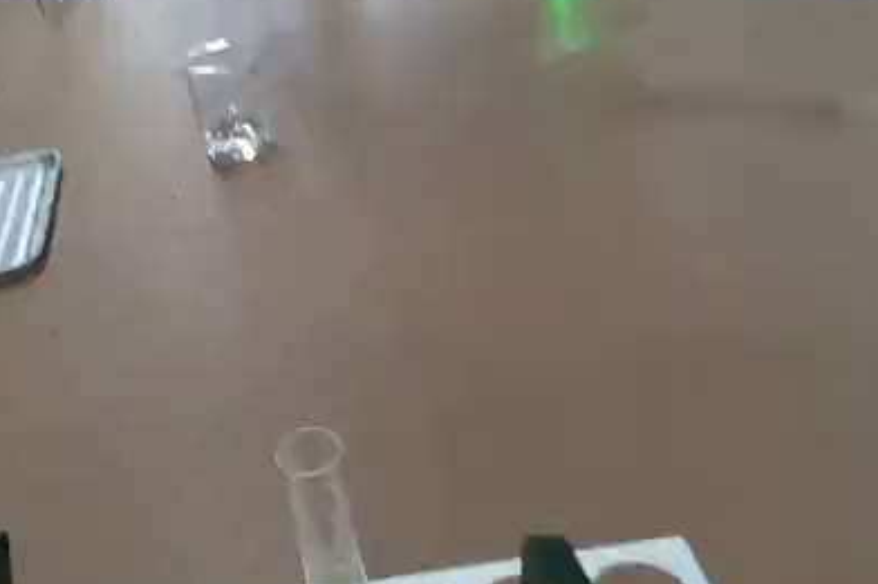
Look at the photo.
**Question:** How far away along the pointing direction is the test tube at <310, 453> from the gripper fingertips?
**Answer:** about 10.4 cm

